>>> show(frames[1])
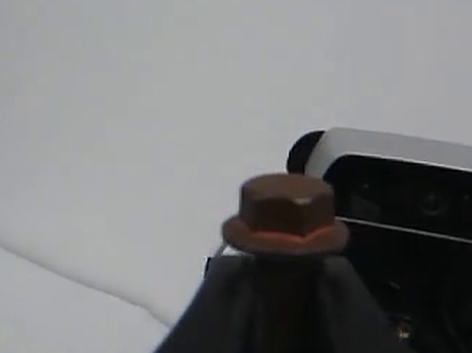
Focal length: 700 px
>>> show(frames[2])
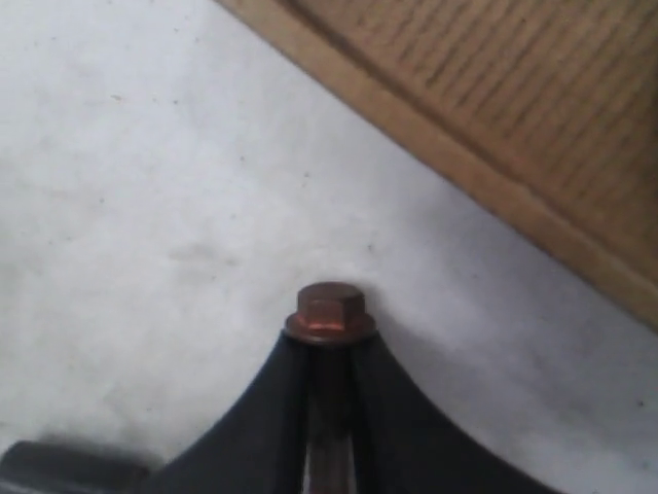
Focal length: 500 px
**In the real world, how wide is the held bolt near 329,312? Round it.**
about 2 cm

